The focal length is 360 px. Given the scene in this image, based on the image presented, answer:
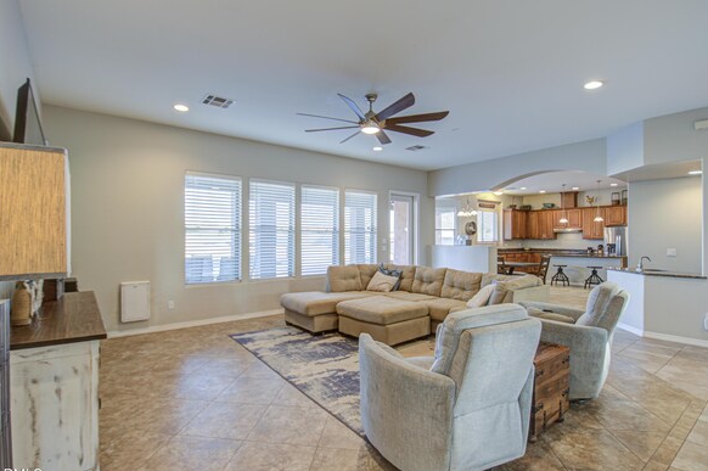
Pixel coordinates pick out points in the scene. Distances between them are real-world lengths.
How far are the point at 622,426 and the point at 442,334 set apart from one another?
1.83 m

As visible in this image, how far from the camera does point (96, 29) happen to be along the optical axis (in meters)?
2.87

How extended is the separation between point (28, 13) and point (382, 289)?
4.93 meters

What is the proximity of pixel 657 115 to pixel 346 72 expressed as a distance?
423 cm

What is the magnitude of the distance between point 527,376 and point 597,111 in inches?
161

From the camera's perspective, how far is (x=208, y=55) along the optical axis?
326cm

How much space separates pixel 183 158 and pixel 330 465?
4764 mm

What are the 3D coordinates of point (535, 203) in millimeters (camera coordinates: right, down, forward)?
(6525, -1133, 13265)

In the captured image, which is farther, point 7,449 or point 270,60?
point 270,60

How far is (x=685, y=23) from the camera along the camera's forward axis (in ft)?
9.28

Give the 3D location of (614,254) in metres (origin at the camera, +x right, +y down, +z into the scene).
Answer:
(7.18, 0.54, 10.20)

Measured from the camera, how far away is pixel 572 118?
4.99m

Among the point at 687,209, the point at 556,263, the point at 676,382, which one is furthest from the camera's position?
the point at 556,263

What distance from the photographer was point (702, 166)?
463 centimetres

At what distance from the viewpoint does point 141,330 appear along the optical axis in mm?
4965

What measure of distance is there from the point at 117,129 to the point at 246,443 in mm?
4490

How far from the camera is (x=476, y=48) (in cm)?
316

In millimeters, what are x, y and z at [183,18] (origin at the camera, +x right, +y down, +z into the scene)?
(-1291, -1630, 2724)

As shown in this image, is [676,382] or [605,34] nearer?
[605,34]

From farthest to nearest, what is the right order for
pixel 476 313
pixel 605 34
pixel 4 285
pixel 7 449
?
pixel 605 34 > pixel 4 285 > pixel 476 313 > pixel 7 449

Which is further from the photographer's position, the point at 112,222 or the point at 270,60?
the point at 112,222

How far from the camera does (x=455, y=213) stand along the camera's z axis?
11.8 meters

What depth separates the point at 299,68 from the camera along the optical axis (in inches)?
138
